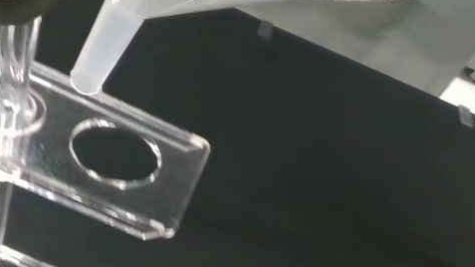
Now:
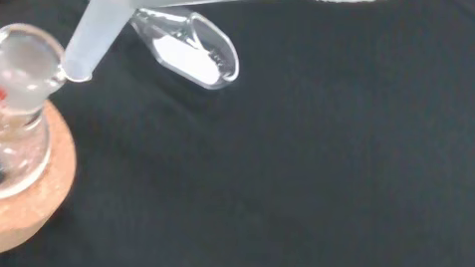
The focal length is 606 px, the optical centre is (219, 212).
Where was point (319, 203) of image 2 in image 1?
out of view
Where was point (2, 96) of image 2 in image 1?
out of view
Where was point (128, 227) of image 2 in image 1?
out of view
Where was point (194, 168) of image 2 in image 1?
out of view
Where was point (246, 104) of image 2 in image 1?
out of view
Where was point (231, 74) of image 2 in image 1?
out of view
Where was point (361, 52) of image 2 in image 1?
out of view
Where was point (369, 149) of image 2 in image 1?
out of view
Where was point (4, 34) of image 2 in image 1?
out of view
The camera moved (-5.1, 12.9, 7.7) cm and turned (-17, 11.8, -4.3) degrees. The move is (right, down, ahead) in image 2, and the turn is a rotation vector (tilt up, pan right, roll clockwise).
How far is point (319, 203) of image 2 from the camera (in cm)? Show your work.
In image 1: out of view, so can't triangulate
Depth ≈ 40.1 cm
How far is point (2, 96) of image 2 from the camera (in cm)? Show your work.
In image 1: out of view, so can't triangulate
Depth ≈ 21.2 cm
